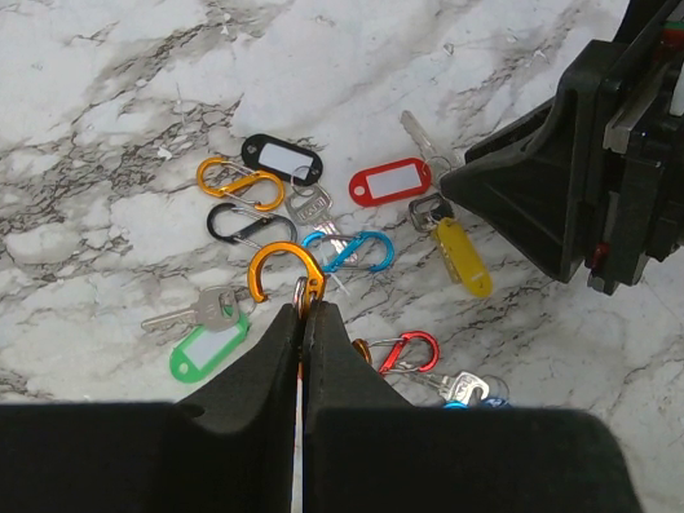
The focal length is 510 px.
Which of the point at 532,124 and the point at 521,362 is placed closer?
the point at 532,124

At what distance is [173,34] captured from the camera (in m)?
0.303

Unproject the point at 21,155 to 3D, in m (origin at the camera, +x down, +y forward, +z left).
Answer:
(-0.058, 0.284, 0.184)

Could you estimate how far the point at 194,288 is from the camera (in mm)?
278

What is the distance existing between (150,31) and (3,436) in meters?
0.323

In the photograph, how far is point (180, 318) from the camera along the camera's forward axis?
274 millimetres

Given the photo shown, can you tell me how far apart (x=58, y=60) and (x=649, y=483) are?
0.414 m

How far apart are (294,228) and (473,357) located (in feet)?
0.403

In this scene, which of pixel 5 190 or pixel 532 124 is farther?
pixel 5 190

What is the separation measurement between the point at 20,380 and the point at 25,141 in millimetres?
134

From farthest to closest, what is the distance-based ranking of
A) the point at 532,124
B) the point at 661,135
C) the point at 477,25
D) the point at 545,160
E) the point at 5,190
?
the point at 477,25
the point at 5,190
the point at 532,124
the point at 545,160
the point at 661,135

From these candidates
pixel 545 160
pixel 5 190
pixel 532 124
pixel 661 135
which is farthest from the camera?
pixel 5 190

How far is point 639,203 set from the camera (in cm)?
16.1

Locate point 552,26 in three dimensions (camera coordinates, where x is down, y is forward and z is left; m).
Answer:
(-0.147, 0.322, -0.134)

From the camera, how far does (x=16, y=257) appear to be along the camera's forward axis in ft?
0.898

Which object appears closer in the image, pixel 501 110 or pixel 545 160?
pixel 545 160

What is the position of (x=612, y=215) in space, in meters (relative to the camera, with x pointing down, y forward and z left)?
(-0.015, 0.187, -0.099)

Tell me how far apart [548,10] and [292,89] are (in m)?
0.174

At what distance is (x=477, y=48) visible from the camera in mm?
316

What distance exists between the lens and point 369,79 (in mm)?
307

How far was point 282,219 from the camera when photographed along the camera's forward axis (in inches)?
11.09

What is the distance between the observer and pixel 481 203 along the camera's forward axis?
24.1 cm

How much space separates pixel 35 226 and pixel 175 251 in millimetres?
79
